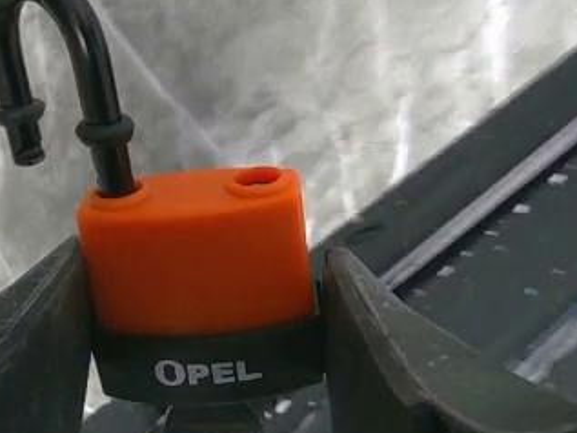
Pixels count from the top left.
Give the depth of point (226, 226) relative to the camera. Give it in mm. 127 millimeters.
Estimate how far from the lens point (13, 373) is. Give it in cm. 8.5 centimeters.
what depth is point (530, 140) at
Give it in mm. 286 millimeters.
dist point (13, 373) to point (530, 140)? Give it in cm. 24.4 centimeters.
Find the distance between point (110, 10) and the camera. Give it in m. 0.200 meters.
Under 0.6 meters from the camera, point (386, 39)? Yes.
